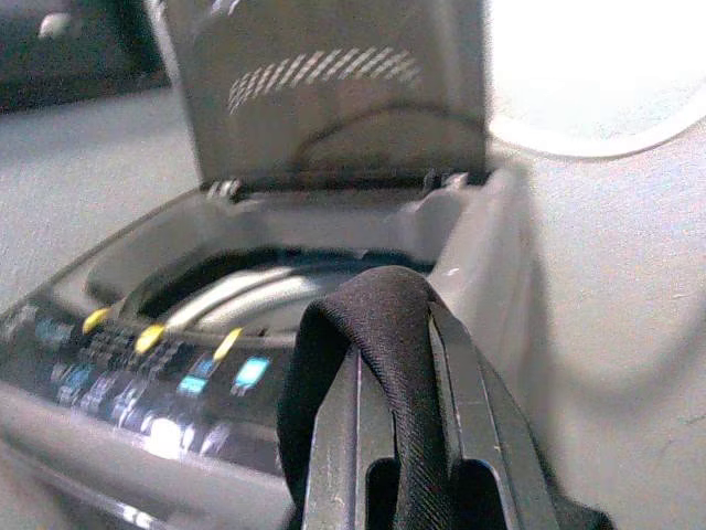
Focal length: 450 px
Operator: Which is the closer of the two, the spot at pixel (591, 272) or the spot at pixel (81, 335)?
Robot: spot at pixel (81, 335)
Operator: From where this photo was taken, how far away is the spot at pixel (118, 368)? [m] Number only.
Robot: 0.329
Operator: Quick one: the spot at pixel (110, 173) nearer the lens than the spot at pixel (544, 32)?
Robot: Nope.
